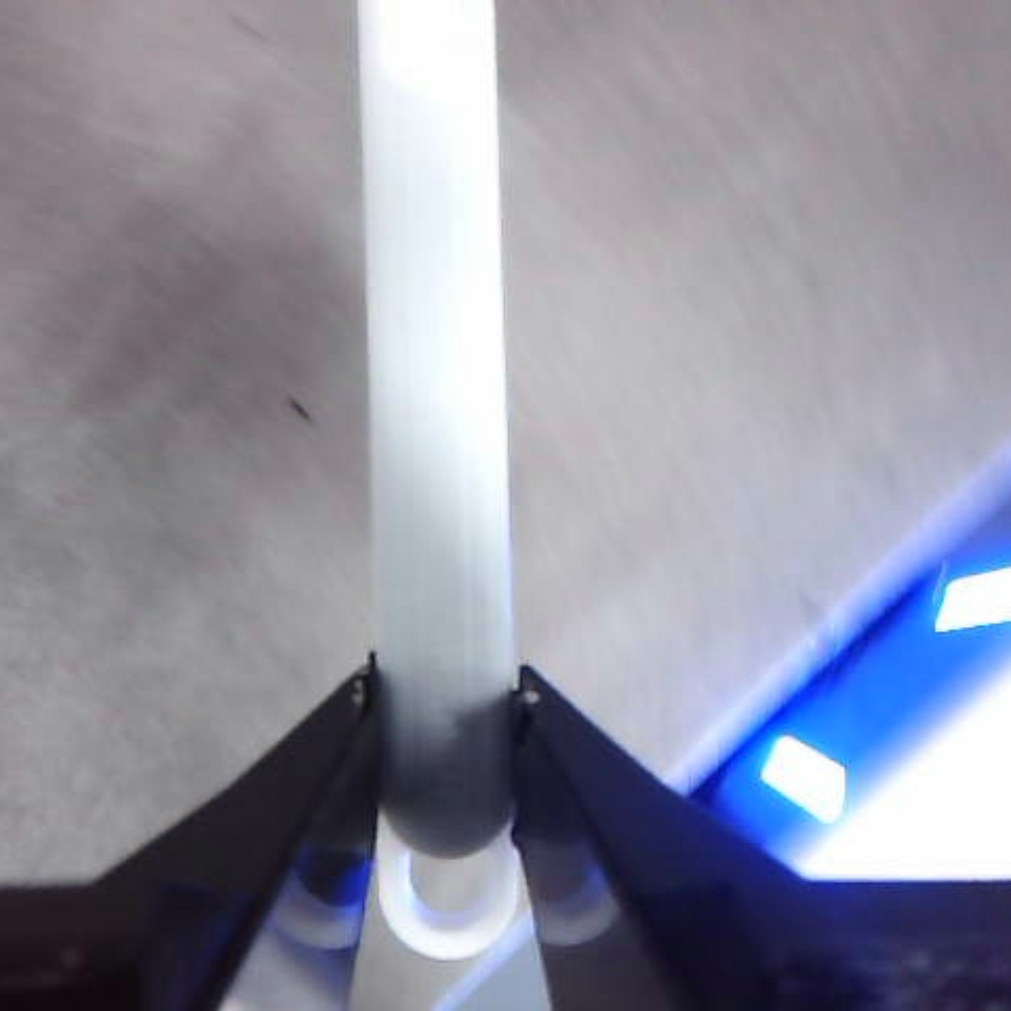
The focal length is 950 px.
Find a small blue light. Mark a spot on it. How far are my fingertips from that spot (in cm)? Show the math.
Where the fingertips would meet: at (445, 700), depth ≈ 13.3 cm
Small blue light: at (801, 774), depth ≈ 26.4 cm
Forward = object depth − fingertip depth = 26.4 − 13.3 = 13.1 cm
Right of the fingertips ≈ 9.8 cm
Down from the fingertips ≈ 4.6 cm
Total distance = √(forward² + right² + down²) = √(13.1² + 9.8² + 4.6²) = 17.0 cm
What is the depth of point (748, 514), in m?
0.27
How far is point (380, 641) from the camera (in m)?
0.12
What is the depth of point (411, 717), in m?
0.12
